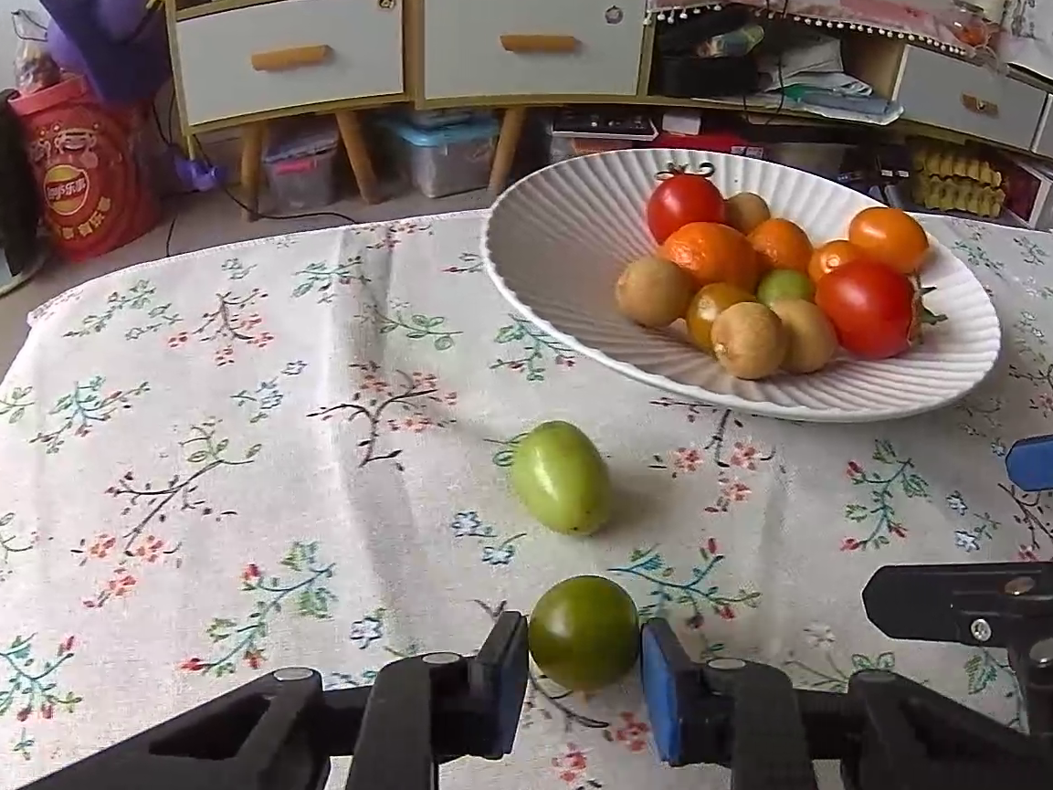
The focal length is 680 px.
- Plotting raw top-origin pixel (x, y) centers on a standard y-up chart, which point sits nearer the chart's top, the oval pale-green tomato at (560, 478) or the round dark-green tomato at (583, 633)?
A. the round dark-green tomato B. the oval pale-green tomato
- A. the round dark-green tomato
- Which side of the photo, top or bottom, should a crop start from so that the oval pale-green tomato at (560, 478) disappears before the round dark-green tomato at (583, 633)?
A. top B. bottom
- A. top
